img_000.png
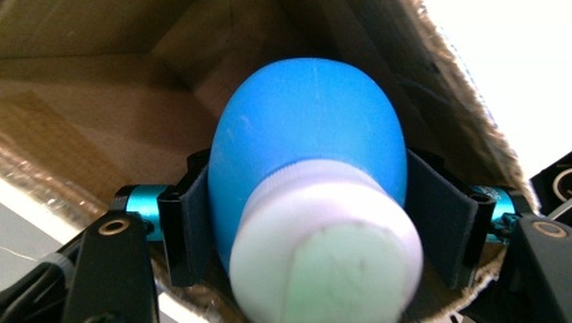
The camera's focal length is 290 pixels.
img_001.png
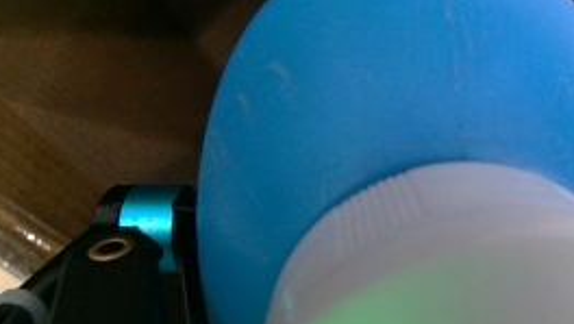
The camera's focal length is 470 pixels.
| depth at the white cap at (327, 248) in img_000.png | 0.052 m. |
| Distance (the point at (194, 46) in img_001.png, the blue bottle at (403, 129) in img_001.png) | 0.165 m. |
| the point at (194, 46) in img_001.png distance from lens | 0.224 m. |
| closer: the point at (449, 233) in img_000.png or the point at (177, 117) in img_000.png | The point at (449, 233) in img_000.png. |
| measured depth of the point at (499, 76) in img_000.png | 0.232 m. |
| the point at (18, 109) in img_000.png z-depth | 0.083 m. |
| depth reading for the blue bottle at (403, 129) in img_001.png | 0.078 m. |
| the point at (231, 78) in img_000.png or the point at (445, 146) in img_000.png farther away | The point at (231, 78) in img_000.png. |
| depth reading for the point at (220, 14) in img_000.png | 0.210 m. |
